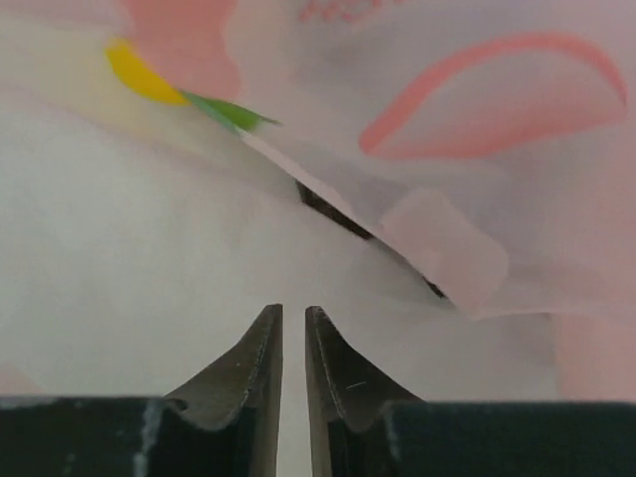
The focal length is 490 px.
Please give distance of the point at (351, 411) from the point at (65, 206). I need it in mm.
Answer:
266
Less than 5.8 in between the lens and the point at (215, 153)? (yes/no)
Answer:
No
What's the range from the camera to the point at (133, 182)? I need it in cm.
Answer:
28.3
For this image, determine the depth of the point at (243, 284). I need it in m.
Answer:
0.274
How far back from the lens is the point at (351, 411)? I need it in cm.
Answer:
7.2
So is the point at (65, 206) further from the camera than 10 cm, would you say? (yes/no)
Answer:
Yes
